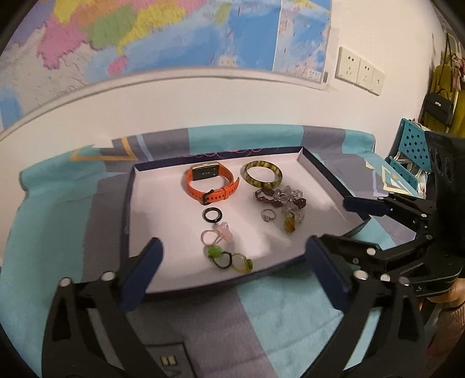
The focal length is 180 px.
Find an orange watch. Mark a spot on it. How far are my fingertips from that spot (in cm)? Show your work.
Where the fingertips would meet: pixel (233, 234), depth ≈ 13.1 cm
Orange watch: pixel (209, 169), depth ≈ 25.4 cm
Ahead = object depth − fingertip depth = 25.4 − 13.1 = 12.3 cm
Right of the fingertips ≈ -3.5 cm
Down from the fingertips ≈ -6.0 cm
Straight-line distance = √(ahead² + right² + down²) = √(12.3² + (-3.5)² + (-6.0)²) = 14.1 cm
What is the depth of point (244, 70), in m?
0.27
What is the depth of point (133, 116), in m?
0.26
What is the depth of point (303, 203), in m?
0.23
